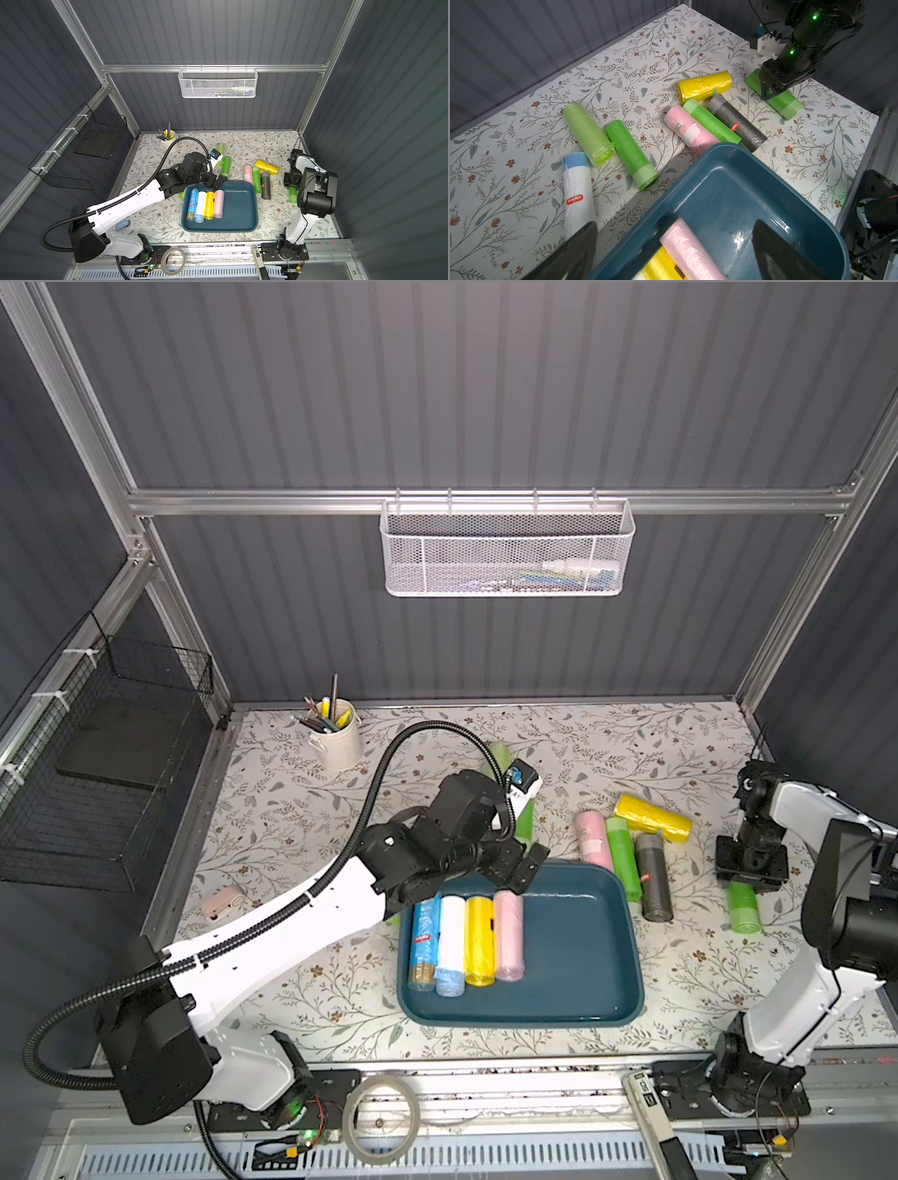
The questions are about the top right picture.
Q1. How far would the fingers have to move in a straight line to touch the red oval sticker at (574,200)?
A1. ~247 mm

